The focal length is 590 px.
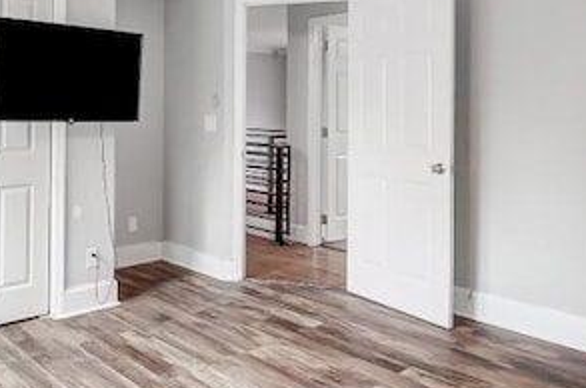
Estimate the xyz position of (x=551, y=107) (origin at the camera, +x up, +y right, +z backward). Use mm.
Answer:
(542, 1453, -3796)

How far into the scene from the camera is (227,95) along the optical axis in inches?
179

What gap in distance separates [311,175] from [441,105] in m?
2.20

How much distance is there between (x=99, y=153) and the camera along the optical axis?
3.78 metres

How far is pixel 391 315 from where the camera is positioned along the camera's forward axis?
4.23 meters

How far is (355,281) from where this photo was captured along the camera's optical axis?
179 inches

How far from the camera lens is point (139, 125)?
15.9 ft

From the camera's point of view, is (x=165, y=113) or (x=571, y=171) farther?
(x=165, y=113)

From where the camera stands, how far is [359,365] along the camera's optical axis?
340cm

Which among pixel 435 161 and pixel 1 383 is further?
pixel 435 161

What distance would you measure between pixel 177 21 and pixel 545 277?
10.5 ft

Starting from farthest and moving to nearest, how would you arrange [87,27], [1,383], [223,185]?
[223,185], [87,27], [1,383]

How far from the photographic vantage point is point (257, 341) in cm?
360

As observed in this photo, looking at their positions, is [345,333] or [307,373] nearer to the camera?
[307,373]

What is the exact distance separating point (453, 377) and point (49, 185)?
8.10 ft

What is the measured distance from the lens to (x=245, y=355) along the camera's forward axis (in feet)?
11.1

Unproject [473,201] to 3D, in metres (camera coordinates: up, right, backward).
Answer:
(-0.01, 1.10, -4.17)

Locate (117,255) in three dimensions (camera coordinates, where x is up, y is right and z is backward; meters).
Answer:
(-0.51, -1.48, -4.82)

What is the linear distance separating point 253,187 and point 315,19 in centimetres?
339

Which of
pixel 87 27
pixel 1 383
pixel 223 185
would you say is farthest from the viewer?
pixel 223 185

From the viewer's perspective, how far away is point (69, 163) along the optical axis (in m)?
3.60

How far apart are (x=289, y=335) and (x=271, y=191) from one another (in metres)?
2.76

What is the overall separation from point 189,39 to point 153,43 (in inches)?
14.0
